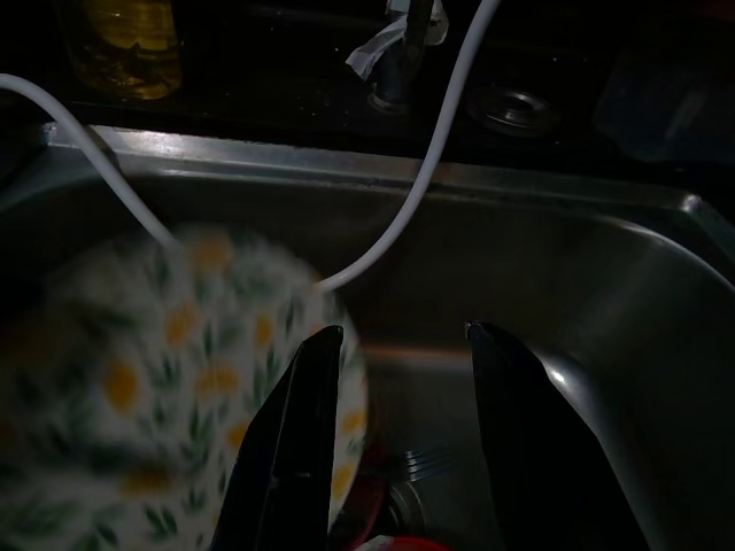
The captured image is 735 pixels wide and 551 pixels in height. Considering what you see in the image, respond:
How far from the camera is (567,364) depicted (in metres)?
0.436

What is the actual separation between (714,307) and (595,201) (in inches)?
4.37

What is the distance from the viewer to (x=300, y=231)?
36.1 centimetres

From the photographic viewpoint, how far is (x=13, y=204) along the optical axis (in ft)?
0.925

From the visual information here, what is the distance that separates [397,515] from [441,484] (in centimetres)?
4.6

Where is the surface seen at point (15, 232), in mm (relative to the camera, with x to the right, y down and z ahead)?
(-222, -23, 284)

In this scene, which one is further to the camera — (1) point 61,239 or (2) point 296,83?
(2) point 296,83

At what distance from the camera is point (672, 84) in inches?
13.34

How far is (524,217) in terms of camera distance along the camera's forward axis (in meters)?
0.356

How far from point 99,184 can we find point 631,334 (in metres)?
0.427

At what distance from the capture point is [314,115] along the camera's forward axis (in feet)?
1.149

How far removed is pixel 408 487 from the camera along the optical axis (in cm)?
36.6

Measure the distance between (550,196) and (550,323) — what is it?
0.425 ft

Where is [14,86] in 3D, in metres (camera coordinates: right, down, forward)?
(-0.235, -0.121, 0.300)

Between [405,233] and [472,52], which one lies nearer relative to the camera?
[472,52]

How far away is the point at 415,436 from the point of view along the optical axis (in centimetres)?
39.5

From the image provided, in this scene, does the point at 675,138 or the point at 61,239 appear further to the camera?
the point at 675,138

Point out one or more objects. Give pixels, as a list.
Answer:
- plate (171, 379)
